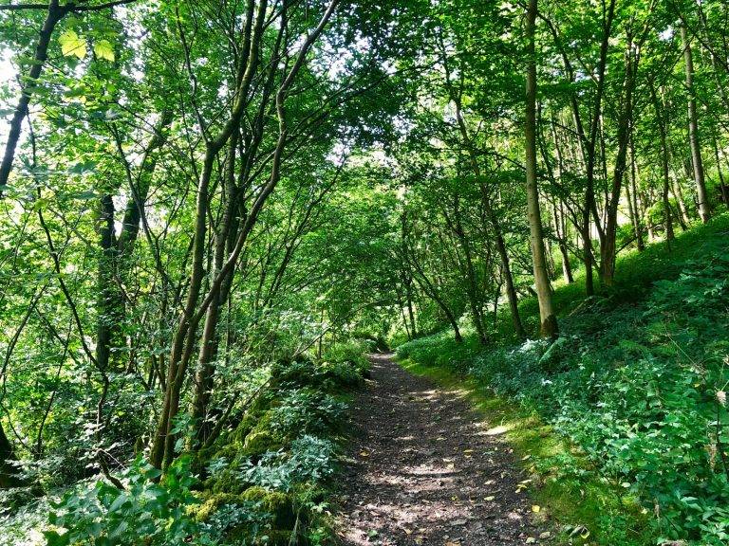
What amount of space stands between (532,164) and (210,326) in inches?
268

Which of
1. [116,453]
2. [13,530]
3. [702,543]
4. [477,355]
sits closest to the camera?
[702,543]

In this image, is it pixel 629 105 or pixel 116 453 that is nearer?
pixel 116 453

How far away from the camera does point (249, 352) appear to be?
21.5ft

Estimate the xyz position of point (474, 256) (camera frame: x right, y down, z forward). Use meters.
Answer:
(4.96, -0.75, 18.16)

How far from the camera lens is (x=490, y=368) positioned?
9.70 metres

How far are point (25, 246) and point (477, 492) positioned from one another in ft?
29.8

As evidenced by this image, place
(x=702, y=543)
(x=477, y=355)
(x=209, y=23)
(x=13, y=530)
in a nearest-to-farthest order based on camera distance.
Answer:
1. (x=702, y=543)
2. (x=13, y=530)
3. (x=209, y=23)
4. (x=477, y=355)

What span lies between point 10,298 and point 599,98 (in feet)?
46.0

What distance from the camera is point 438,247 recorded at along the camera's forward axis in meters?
20.7

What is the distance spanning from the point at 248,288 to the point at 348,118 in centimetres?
687

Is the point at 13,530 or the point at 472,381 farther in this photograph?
the point at 472,381

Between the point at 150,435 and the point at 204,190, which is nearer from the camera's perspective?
the point at 204,190

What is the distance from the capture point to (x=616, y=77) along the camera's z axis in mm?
9773

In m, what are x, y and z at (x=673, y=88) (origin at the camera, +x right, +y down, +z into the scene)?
(9.80, -5.86, 12.73)

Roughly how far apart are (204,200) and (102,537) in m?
2.70

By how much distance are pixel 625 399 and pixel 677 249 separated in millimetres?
10265

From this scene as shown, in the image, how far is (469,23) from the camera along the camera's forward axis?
26.3ft

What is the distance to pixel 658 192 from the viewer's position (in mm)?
18672

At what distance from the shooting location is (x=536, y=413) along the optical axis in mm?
6309

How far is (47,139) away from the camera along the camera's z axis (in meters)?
6.66

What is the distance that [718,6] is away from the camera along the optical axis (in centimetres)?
988

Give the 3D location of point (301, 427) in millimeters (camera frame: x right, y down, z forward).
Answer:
(-1049, 2578, 6668)
